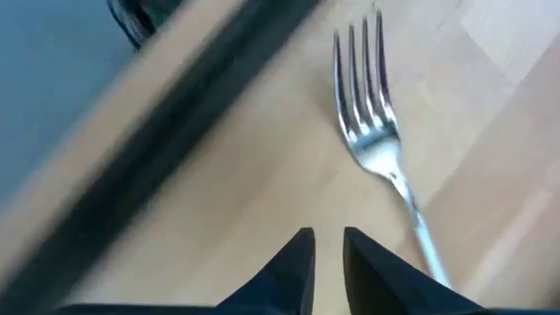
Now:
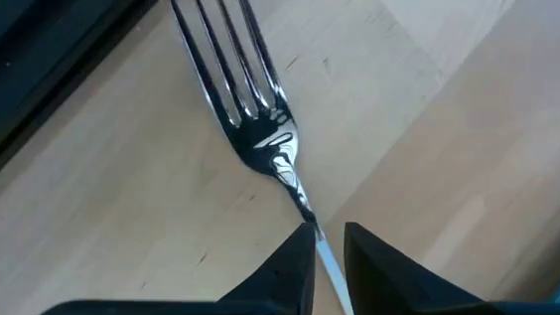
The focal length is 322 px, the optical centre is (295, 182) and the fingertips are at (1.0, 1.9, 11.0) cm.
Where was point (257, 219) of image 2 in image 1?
[367, 210]
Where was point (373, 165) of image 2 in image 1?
[458, 163]
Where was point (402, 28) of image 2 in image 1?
[480, 48]
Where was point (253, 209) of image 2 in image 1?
[364, 201]
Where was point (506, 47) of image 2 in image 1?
out of view
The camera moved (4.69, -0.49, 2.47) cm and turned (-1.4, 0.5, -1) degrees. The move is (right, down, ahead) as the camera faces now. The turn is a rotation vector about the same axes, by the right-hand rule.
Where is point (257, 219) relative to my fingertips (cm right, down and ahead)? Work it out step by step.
Match in image 1: (367, 210)
Lens distortion: small
Without the rotation = (367, 210) rotated by (1.4, -0.5, 1) degrees = (363, 203)
Shift in x = 363 − 257 = 106 px
Pixels from centre = 363 − 295 = 68 px
Depth = (focal length × move right − pixels from centre × move ahead) ÷ shift = (322 × 4.69 − 68 × 2.47) ÷ 106 = (1510.18 − 167.96) ÷ 106 = 1342.22 ÷ 106 = 12.7 cm
Right of the camera = (x − centre x) × depth ÷ focal length = (257 − 295) × 12.7 ÷ 322 = -1.5 cm
Down from the camera = (y − centre y) × depth ÷ focal length = (219 − 182) × 12.7 ÷ 322 = 1.5 cm
Offset = (right, down, depth) − fingertips = (-1.5, 1.5, 12.7) − (1.0, 1.9, 11.0) = (-2.5, -0.4, 1.7) cm
Between the fingers? no
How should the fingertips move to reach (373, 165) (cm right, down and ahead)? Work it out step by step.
Match in image 1: (458, 163)
Lens distortion: small
Without the rotation = (458, 163) rotated by (1.4, -0.5, 1) degrees = (455, 158)
Shift in x = 455 − 373 = 82 px
Pixels from centre = 455 − 295 = 160 px
Depth = (focal length × move right − pixels from centre × move ahead) ÷ shift = (322 × 4.69 − 160 × 2.47) ÷ 82 = (1510.18 − 395.2) ÷ 82 = 1114.98 ÷ 82 = 13.6 cm
Right of the camera = (x − centre x) × depth ÷ focal length = (373 − 295) × 13.6 ÷ 322 = 3.3 cm
Down from the camera = (y − centre y) × depth ÷ focal length = (165 − 182) × 13.6 ÷ 322 = -0.7 cm
Offset = (right, down, depth) − fingertips = (3.3, -0.7, 13.6) − (1.0, 1.9, 11.0) = (2.3, -2.6, 2.6) cm
Between the fingers? no
